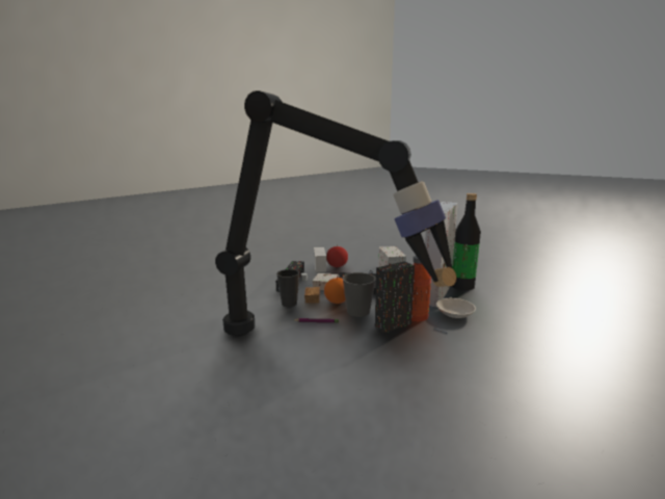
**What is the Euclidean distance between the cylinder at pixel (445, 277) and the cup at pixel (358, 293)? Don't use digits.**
Two hundred eighty-two millimetres.

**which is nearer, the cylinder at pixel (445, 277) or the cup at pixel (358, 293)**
The cylinder.

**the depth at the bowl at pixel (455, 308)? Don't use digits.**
One thousand forty-nine millimetres.

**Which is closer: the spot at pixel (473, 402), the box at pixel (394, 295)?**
The spot at pixel (473, 402).

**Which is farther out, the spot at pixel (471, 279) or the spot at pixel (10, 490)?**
The spot at pixel (471, 279).

